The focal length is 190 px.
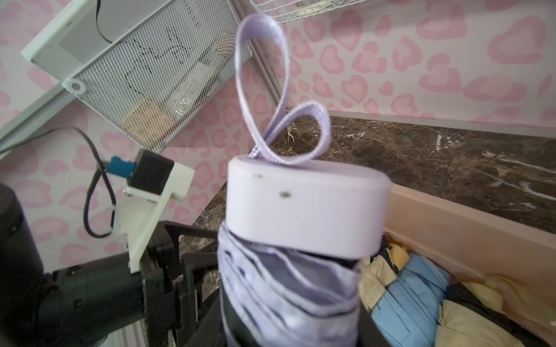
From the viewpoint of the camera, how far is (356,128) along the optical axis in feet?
1.656

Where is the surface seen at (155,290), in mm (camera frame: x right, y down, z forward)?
(-90, 81, 146)

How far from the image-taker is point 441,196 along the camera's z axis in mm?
329

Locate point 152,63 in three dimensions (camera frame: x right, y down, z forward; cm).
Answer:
(-24.0, -20.1, 37.7)

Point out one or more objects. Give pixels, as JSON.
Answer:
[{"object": "lilac umbrella", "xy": [301, 210]}]

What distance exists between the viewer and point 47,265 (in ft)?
1.432

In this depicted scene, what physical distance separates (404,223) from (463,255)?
0.209ft

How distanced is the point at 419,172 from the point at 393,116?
162mm

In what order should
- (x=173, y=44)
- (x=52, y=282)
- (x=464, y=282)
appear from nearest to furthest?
(x=52, y=282) → (x=464, y=282) → (x=173, y=44)

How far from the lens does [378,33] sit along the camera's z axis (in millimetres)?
383

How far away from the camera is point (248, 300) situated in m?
0.055

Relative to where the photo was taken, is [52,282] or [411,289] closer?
[52,282]

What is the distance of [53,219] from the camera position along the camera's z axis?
1.396ft

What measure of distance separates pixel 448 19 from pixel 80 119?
709 mm

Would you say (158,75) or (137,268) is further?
(158,75)

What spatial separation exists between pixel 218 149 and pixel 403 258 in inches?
21.59

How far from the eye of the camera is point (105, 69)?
0.329 meters

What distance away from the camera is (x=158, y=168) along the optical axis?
165 millimetres
